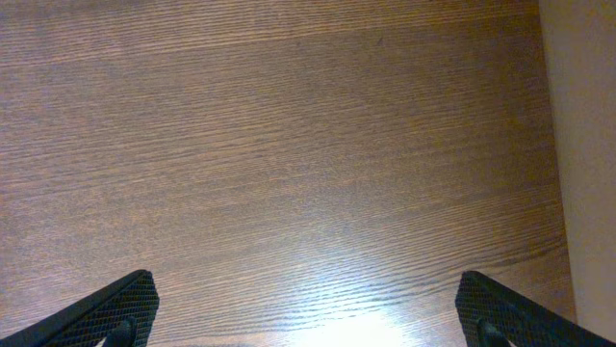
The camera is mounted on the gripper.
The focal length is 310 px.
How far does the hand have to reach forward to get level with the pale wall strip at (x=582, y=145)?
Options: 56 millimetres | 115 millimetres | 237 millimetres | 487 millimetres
237 millimetres
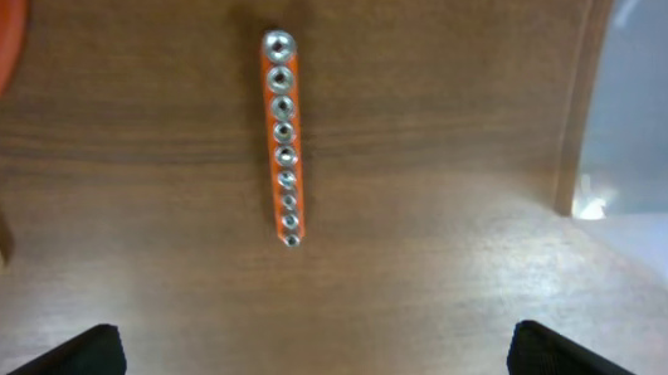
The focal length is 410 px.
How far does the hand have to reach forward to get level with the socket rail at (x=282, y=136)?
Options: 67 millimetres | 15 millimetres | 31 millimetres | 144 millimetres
144 millimetres
